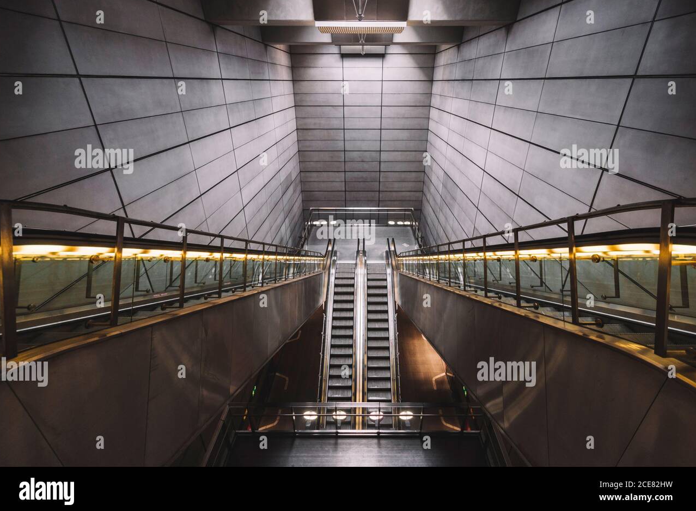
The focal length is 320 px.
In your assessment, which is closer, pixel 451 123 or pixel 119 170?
pixel 119 170

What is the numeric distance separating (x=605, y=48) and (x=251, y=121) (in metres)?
10.6

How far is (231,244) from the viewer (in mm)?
11400

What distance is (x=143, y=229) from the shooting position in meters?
5.74

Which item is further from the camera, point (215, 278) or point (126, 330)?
point (215, 278)

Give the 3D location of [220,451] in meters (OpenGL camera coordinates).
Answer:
(-2.79, -4.30, -6.90)

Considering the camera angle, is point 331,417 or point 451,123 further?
point 451,123

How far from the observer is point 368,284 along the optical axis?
45.5ft

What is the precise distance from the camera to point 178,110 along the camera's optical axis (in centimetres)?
746

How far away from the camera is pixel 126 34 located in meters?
5.74

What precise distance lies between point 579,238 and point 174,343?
3.63 metres

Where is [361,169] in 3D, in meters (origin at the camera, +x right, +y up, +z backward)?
(0.90, 5.62, -20.69)

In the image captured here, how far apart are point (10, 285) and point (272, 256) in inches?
231

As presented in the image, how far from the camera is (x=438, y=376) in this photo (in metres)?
14.2

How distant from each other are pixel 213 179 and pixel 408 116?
13.3m

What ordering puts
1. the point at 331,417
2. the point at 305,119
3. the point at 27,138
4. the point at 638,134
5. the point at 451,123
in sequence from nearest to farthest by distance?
the point at 27,138
the point at 638,134
the point at 331,417
the point at 451,123
the point at 305,119

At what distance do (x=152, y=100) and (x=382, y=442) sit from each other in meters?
9.35

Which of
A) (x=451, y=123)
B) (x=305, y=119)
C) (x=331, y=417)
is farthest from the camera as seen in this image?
(x=305, y=119)

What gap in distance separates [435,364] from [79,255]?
49.3 feet

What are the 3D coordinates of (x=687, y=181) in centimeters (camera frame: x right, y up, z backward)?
(438, 96, -412)

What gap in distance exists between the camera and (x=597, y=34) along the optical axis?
18.6 ft

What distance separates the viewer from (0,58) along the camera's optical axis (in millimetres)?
3766
